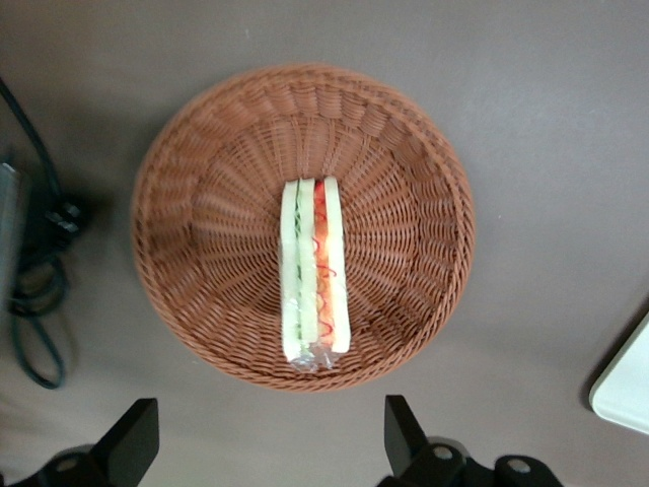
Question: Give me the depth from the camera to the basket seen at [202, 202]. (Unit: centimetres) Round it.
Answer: About 37cm from the camera.

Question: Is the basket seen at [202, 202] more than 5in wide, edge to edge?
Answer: Yes.

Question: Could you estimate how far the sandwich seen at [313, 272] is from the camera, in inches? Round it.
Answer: The sandwich seen at [313, 272] sits about 12in away.

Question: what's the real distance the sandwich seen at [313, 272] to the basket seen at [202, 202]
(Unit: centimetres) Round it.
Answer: The distance is about 14cm.

